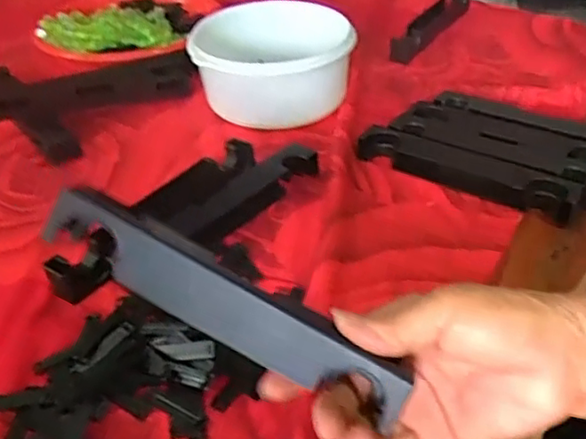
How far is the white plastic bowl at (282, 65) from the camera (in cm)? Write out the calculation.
Edges: (185, 44), (356, 44)
Real size ≈ 17.6 cm
Apparent size = 356 − 185 = 171 px
Focal length ≈ 640 px
Depth = focal length × real size / apparent size = 640 × 17.6 / 171 = 65.9 cm
